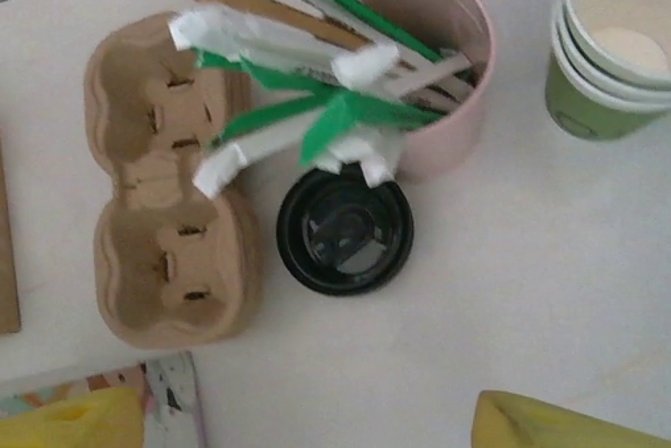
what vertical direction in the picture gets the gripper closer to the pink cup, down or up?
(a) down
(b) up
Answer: b
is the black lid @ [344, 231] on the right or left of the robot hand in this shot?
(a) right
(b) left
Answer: a
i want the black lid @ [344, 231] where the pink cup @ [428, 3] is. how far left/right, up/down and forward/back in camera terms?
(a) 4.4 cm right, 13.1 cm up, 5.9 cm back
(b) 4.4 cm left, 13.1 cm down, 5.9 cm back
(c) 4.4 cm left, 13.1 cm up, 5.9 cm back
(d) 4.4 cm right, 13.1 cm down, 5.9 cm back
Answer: a
